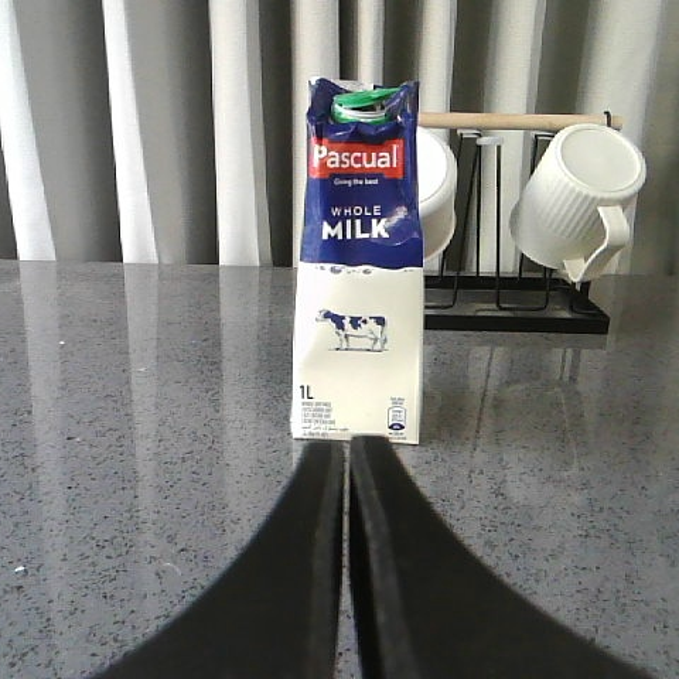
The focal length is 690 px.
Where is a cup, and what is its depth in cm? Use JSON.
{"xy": [567, 219], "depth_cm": 54.6}
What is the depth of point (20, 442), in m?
0.403
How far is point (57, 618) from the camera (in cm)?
27.5
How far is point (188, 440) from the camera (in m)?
0.406
